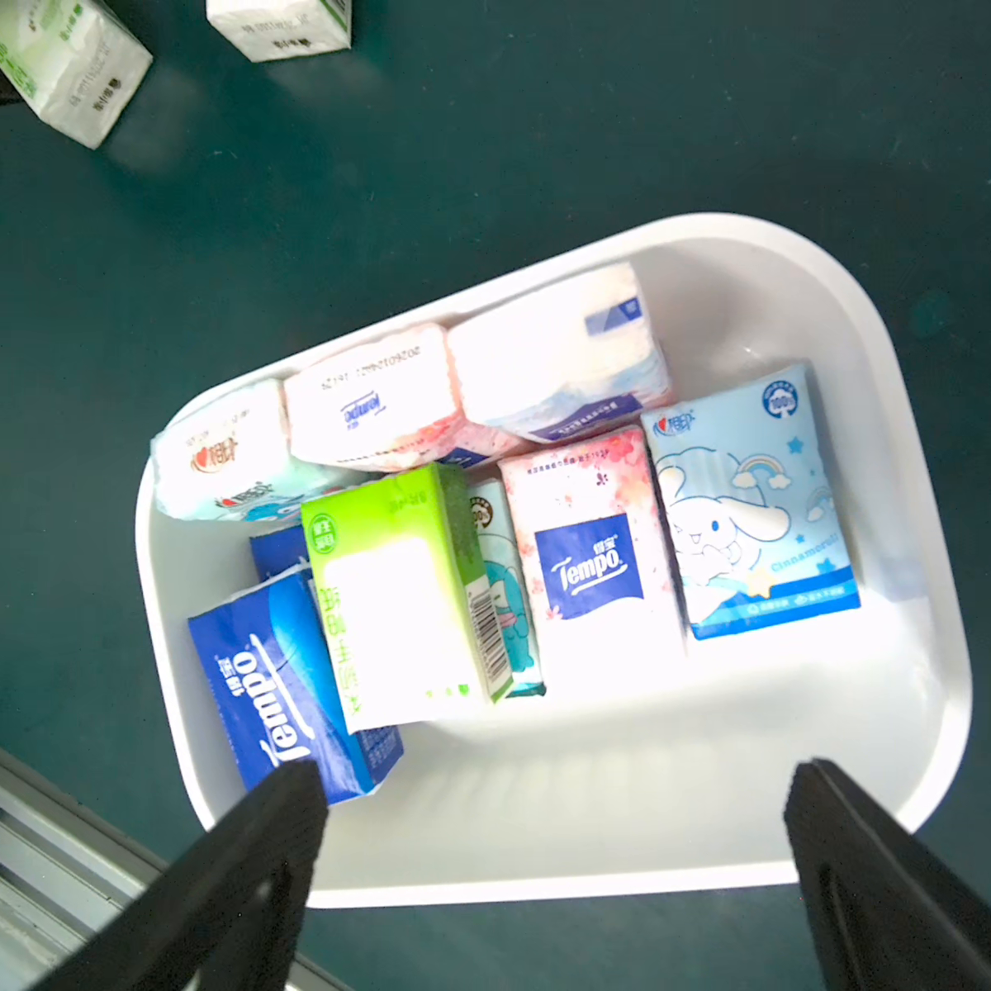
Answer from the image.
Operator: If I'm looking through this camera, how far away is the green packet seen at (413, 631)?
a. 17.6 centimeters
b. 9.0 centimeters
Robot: a
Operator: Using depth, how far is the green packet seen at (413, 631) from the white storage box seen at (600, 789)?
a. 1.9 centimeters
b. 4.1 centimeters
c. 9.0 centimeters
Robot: c
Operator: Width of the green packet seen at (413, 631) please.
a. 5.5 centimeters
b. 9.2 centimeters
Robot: a
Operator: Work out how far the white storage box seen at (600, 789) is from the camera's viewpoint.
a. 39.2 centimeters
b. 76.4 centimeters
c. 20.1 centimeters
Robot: c
